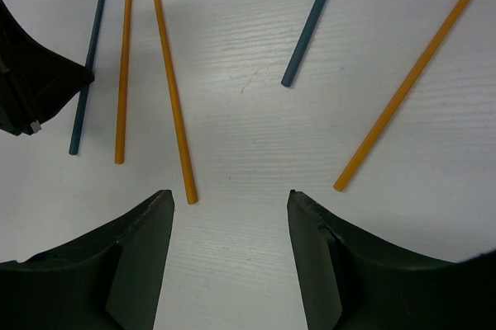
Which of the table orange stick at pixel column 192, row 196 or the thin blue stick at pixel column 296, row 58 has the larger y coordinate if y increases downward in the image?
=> The table orange stick.
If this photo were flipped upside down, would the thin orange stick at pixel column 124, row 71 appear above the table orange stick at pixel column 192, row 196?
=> No.
